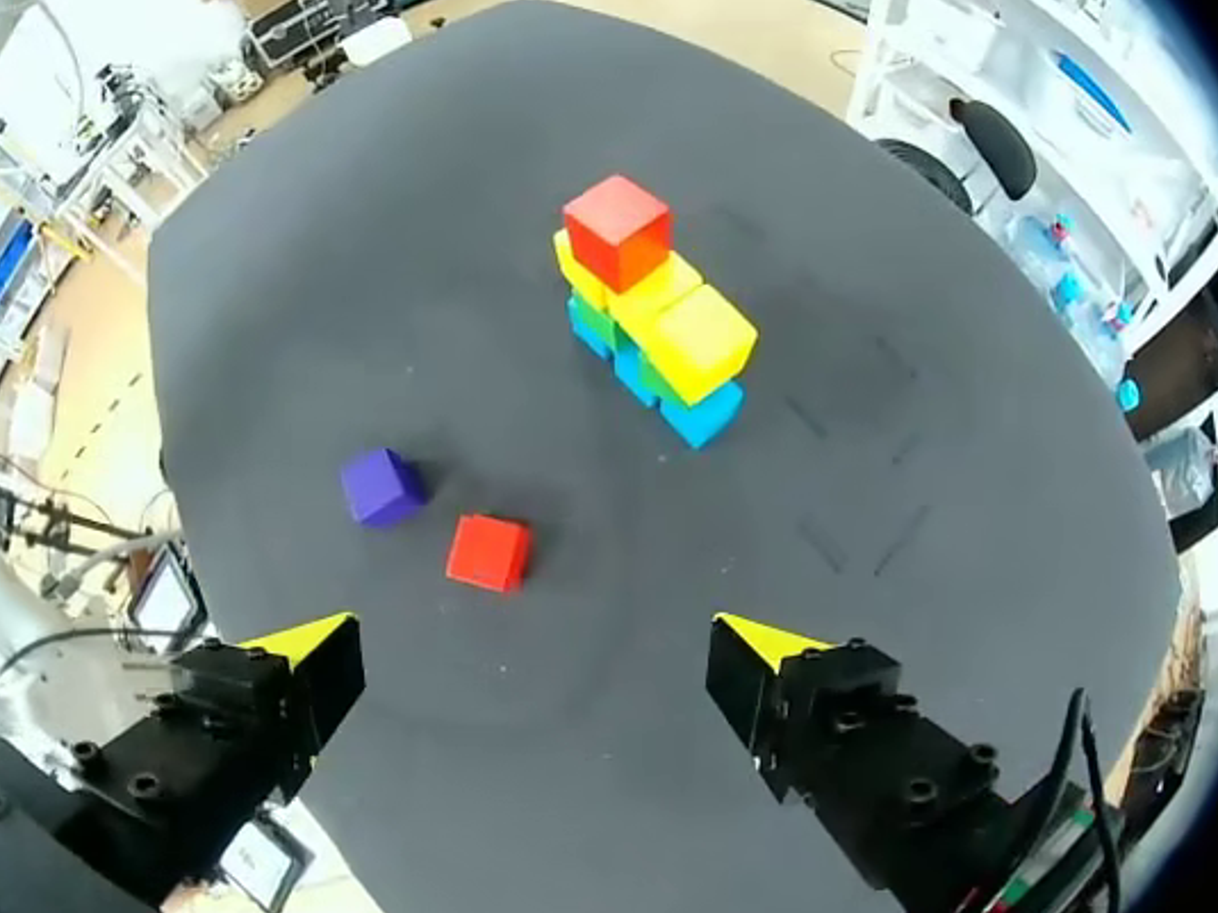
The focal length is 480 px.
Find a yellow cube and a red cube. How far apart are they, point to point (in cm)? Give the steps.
Yellow cube: pixel (702, 338), depth ~ 16.9 cm
Red cube: pixel (488, 547), depth ~ 21.8 cm
Offset in the image plane ~ 12.1 cm
Depth offset = 21.8 - 16.9 = 4.9 cm
Straight-line distance = sqrt(offset in the image plane**2 + depth offset**2) = sqrt(12.1**2 + 4.9**2) = 13.1 cm
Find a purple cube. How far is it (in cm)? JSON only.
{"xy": [383, 486], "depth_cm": 23.6}
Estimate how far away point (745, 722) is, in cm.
8.5
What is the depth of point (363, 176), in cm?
37.2
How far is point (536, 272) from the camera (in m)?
0.30
